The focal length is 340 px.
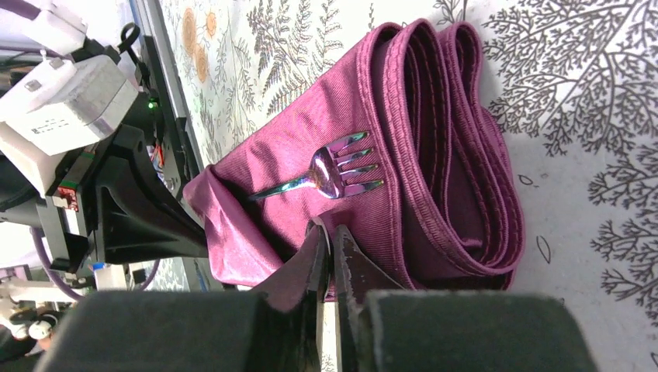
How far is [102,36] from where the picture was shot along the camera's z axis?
1.965ft

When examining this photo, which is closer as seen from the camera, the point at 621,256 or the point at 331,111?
the point at 621,256

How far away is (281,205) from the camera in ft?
0.602

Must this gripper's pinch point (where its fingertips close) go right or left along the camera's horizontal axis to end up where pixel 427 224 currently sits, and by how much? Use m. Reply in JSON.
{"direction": "right", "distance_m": 0.029}

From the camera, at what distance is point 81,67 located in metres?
0.161

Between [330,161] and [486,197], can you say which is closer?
[486,197]

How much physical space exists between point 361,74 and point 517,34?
0.045m

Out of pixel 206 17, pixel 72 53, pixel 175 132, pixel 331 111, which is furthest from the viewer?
pixel 175 132

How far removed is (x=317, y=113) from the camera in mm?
141

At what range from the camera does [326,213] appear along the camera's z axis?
15.0 centimetres

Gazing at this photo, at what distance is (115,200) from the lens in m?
0.203

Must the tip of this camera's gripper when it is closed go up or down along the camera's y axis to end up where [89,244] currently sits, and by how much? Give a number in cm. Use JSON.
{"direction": "down", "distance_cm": 2.0}

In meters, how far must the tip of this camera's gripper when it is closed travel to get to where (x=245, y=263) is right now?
0.086

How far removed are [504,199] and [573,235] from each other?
0.061 ft

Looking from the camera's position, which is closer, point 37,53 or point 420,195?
point 420,195

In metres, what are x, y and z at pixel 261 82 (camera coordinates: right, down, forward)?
(-0.042, -0.065, 0.202)

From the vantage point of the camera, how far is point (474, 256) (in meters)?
0.101

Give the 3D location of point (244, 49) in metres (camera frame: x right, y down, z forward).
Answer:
(-0.056, -0.090, 0.214)

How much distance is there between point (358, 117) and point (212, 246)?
170mm

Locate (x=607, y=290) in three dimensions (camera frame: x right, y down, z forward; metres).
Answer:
(0.067, 0.024, 0.081)

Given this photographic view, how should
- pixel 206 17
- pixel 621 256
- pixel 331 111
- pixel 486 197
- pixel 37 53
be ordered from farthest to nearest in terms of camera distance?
pixel 37 53, pixel 206 17, pixel 331 111, pixel 486 197, pixel 621 256

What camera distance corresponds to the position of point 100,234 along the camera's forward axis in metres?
0.224

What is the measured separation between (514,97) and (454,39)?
0.023 metres

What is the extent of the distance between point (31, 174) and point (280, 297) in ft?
0.599

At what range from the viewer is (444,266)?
10.3cm

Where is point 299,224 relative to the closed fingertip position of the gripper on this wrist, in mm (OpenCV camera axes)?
(-16, -1, 23)
